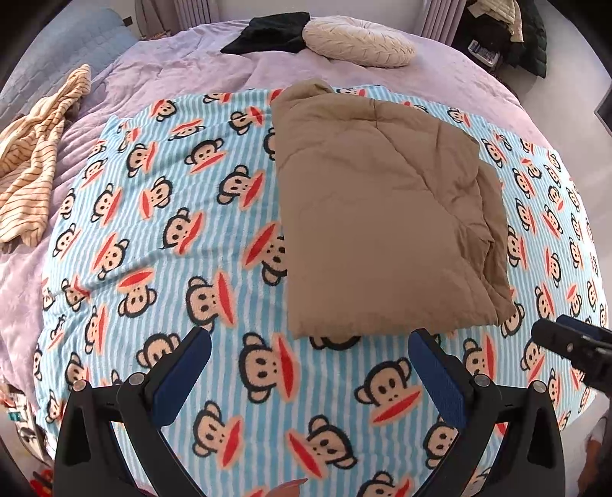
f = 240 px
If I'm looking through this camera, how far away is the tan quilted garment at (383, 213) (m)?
About 0.201 metres.
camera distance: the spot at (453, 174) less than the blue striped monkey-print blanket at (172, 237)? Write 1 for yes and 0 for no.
1
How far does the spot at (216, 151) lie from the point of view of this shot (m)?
About 0.360 metres.
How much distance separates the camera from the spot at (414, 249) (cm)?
About 19.0 centimetres.
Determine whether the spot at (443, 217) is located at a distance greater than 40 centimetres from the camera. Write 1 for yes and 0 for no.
0
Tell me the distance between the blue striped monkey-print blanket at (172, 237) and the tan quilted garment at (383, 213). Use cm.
About 28.3 centimetres.
